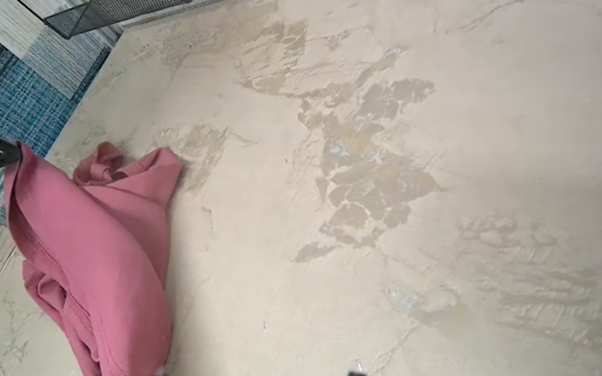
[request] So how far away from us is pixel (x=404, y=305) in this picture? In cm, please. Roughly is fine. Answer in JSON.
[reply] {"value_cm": 29}
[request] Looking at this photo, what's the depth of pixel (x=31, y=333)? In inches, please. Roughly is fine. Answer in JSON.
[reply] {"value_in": 18}
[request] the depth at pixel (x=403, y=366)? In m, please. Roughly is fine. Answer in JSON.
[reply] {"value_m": 0.27}
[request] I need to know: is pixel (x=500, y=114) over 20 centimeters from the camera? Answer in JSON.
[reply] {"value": true}
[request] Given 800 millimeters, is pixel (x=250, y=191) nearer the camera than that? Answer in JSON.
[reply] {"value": true}
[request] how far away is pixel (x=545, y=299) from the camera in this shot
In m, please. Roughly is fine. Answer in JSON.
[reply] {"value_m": 0.25}
